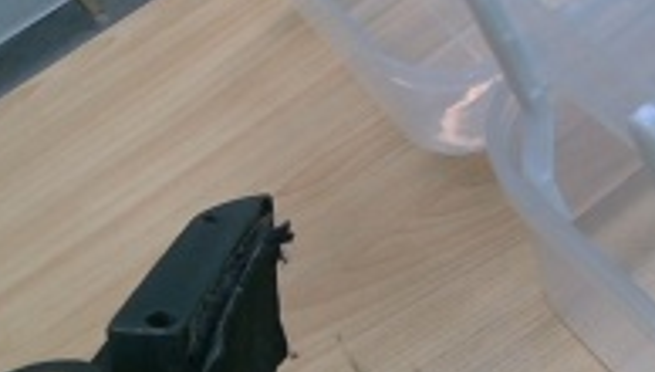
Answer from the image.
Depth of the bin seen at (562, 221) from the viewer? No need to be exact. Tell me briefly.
Roughly 194 mm from the viewpoint.
